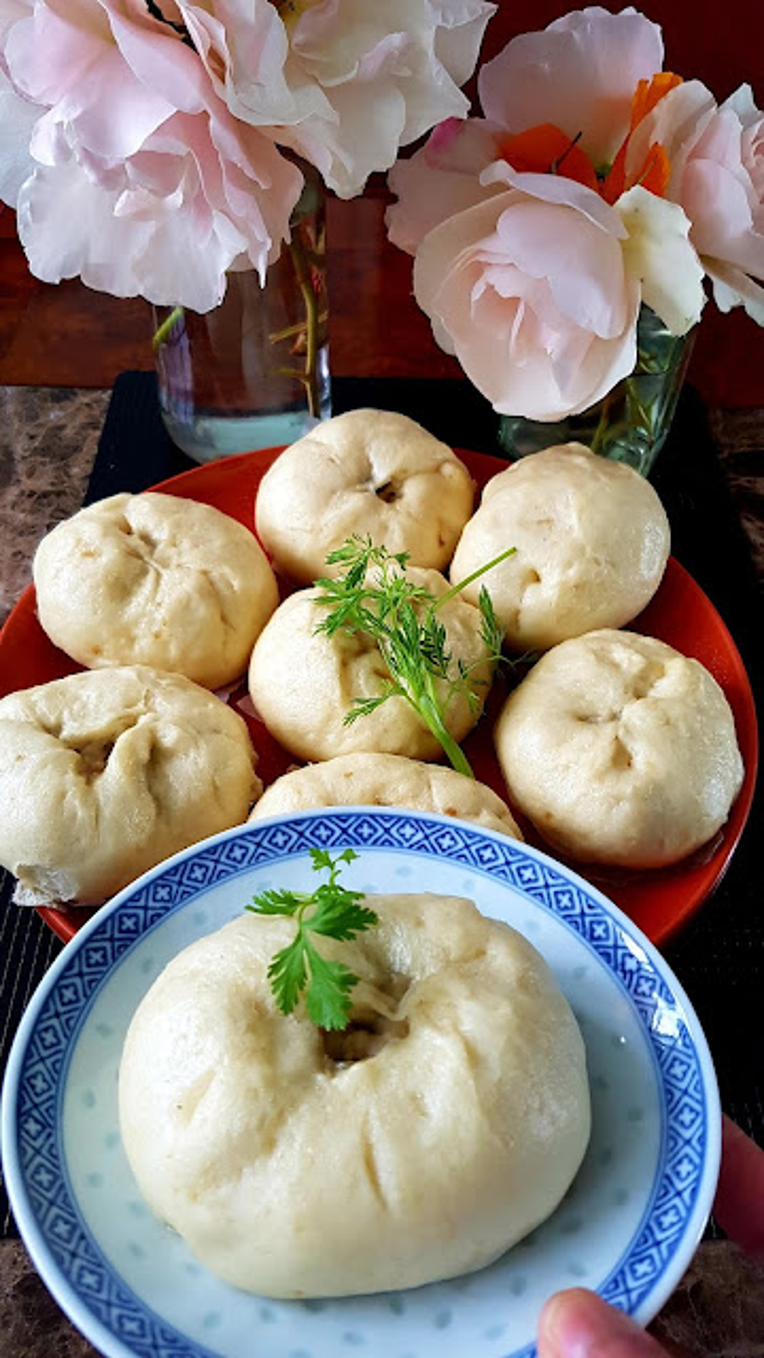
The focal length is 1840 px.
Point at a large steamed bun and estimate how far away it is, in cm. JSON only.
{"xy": [357, 1104], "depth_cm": 44.8}
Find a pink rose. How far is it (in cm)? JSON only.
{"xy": [533, 296], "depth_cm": 64.6}
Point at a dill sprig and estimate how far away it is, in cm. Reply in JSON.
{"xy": [406, 635], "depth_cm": 60.3}
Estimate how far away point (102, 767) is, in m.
0.590
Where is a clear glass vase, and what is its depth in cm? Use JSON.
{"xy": [253, 351], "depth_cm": 71.9}
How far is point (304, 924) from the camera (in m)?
0.459
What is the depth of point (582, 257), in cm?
62.7
